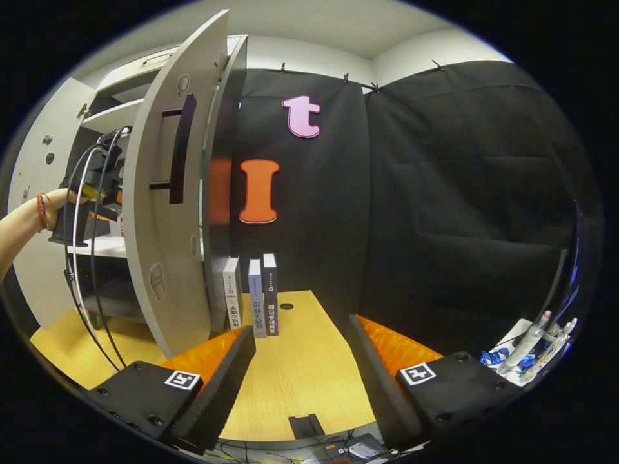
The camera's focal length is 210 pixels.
> how far away is the point at x=202, y=226 from the camera in this shot
Reply in plain English.
Close to 39.1 centimetres.
> Say which is nearer to the lens: the point at x=391, y=140 or the point at x=427, y=145. Reply in plain English.
That would be the point at x=427, y=145.
> Judging by depth only, is the point at x=161, y=255 nearer to the viewer than the point at x=311, y=238?
Yes.
> I want to know how far the point at x=454, y=211 is from the camera. Reply in plain English.
Somewhere near 66.2 centimetres.
